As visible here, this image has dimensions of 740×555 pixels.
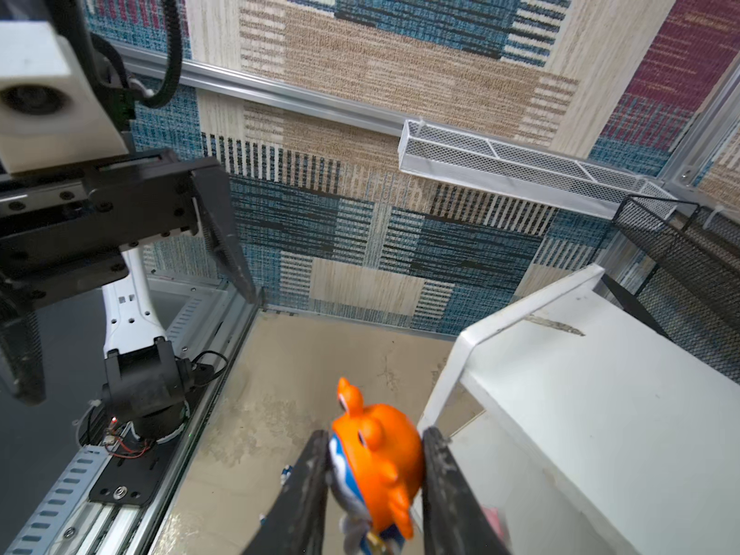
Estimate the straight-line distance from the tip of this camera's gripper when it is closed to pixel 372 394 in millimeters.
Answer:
496

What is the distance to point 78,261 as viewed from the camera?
19.0 cm

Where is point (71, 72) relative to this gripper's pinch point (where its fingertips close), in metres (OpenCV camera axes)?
(-0.116, -0.124, 0.027)

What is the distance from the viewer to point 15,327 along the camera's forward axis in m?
0.16

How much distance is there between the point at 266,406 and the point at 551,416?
17.64 inches

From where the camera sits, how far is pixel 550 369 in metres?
0.21

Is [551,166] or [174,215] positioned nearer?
[174,215]

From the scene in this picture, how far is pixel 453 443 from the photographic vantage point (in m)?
0.35

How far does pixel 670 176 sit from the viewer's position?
53.8cm

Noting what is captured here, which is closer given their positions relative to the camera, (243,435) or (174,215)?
(174,215)

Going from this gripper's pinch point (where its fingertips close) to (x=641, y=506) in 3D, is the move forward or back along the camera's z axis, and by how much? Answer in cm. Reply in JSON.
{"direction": "forward", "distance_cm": 5.9}

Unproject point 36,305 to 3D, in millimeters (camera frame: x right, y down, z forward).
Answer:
(-192, 15, 183)

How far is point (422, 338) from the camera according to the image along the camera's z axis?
699 mm

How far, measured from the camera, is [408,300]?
2.424 feet

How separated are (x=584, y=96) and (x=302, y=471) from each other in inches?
25.10

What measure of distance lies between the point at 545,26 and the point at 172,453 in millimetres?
776

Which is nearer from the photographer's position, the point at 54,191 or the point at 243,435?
the point at 54,191

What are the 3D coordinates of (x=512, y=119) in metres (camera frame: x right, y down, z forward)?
(0.240, -0.249, 0.517)

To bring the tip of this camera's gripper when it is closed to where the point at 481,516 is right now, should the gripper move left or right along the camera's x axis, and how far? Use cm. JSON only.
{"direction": "right", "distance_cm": 2.2}

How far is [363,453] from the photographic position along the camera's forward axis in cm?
7.8

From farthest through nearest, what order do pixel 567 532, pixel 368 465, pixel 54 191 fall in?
pixel 567 532, pixel 54 191, pixel 368 465

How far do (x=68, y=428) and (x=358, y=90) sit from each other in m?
0.63

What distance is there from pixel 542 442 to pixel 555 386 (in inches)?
1.83

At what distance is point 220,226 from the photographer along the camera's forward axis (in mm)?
188

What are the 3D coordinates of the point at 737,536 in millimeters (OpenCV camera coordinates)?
(180, 119, 151)

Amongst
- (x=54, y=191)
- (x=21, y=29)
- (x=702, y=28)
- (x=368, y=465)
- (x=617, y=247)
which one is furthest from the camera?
(x=617, y=247)

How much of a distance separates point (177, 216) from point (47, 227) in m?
0.06
